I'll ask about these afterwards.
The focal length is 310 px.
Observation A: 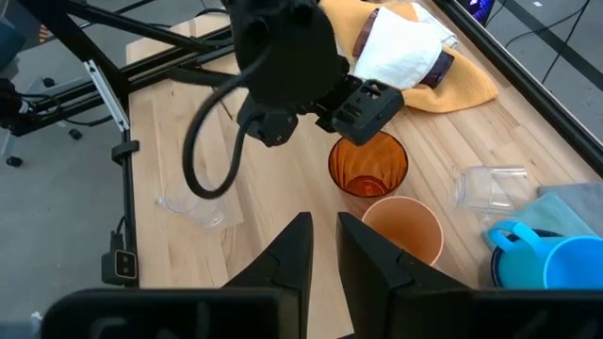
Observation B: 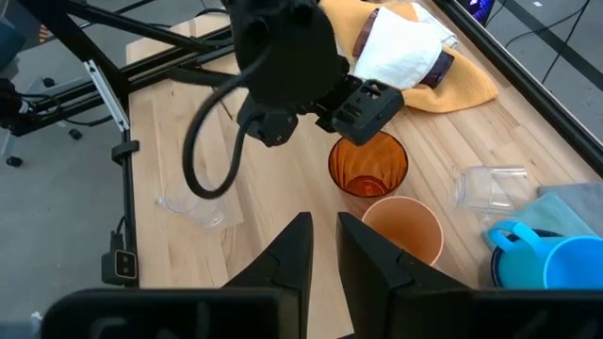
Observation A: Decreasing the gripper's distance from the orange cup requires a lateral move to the right.
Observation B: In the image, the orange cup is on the right.
